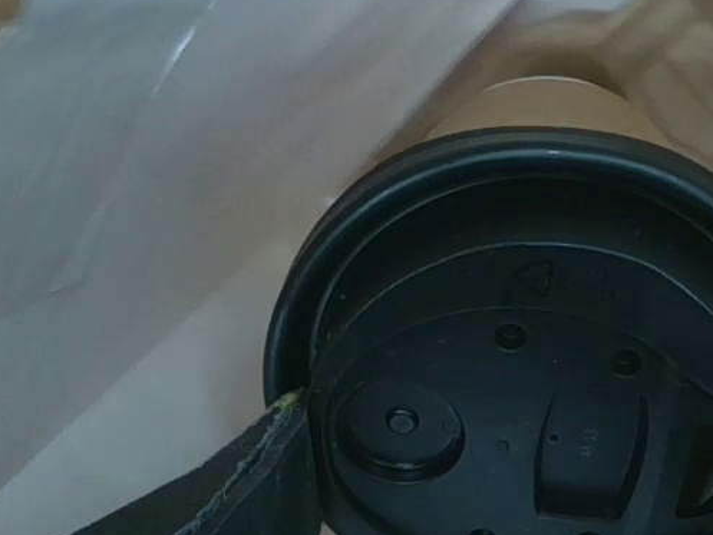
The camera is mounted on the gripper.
Which is at a greater distance from the camera, the spot at pixel (611,469) or the spot at pixel (268,525)? Tell me briefly.

I think the spot at pixel (611,469).

What's the z-distance of the spot at pixel (471,276) from the camera? Tell me briefly.

I'd estimate 0.125 m.

Is the spot at pixel (279,494) nearer than 0.3 m to the camera or not? Yes or no?

Yes

What's the depth of the spot at pixel (580,379) in this frame? Tell me briefly.

Roughly 0.128 m from the viewpoint.

What is the distance between the camera and the spot at pixel (601,314)? Tell me briefly.

Approximately 0.123 m.

What distance is there between the spot at pixel (601,314) and the spot at pixel (279,494)? Tell me briefly.

Looks like 0.048 m.

Please tell me the depth of the spot at pixel (690,319) as seen from the camera. Tell me briefly.

Maybe 0.121 m.

